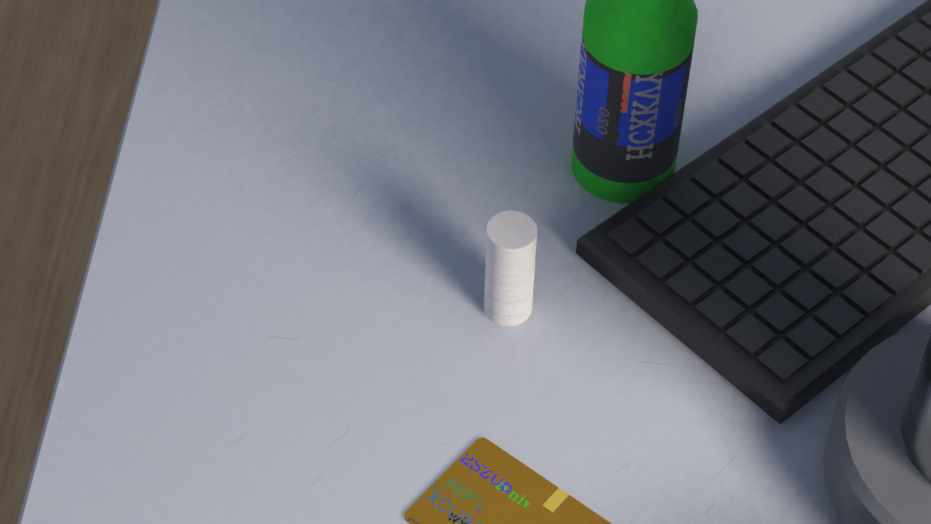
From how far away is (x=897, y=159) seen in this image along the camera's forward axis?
0.885 metres

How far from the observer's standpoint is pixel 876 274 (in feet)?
2.749

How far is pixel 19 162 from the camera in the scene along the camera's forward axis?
192.4cm

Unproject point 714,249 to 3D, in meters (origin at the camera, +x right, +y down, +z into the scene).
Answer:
(0.115, -0.006, 0.846)

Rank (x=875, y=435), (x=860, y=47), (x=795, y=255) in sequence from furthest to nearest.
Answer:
(x=860, y=47)
(x=795, y=255)
(x=875, y=435)

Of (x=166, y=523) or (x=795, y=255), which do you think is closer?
(x=166, y=523)

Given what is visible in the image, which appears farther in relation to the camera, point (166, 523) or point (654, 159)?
point (654, 159)

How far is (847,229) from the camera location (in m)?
0.855

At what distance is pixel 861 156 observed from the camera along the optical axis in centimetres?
88.6

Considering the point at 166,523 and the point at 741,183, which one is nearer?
the point at 166,523

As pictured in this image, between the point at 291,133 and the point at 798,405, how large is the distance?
28.8 cm

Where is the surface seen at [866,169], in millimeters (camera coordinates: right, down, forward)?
(193, -44, 880)

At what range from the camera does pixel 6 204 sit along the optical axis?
6.185 feet

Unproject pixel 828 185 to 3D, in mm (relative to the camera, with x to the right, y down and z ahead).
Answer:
(173, -37, 873)

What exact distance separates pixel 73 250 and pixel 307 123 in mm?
982

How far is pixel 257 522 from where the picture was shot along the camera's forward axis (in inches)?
30.22

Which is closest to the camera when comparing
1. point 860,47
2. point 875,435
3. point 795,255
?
point 875,435

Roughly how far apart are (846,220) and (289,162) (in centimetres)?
27.1

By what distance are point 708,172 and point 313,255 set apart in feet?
0.634

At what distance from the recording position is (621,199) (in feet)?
2.902

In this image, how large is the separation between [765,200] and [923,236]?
75 mm

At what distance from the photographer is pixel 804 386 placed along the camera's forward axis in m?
0.800

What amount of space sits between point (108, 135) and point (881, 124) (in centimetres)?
120.2
